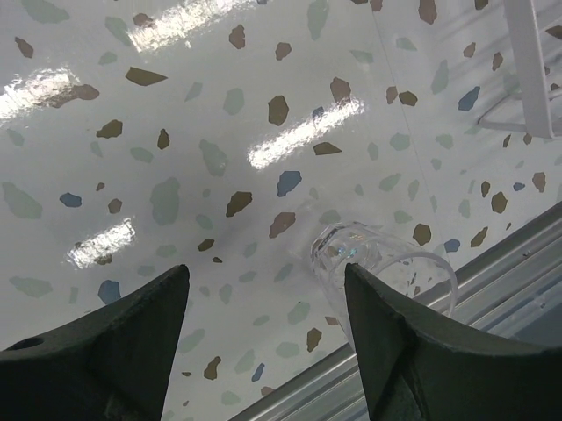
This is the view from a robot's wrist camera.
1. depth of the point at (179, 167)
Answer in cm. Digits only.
18.4
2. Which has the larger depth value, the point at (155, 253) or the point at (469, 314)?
point at (469, 314)
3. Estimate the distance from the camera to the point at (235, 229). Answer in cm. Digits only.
20.5
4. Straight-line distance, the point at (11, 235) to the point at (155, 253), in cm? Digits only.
6.9
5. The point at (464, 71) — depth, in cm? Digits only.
21.8
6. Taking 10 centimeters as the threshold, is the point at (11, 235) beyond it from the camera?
Yes
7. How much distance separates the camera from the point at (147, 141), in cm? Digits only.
17.6
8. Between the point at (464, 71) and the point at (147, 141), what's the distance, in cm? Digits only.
19.8
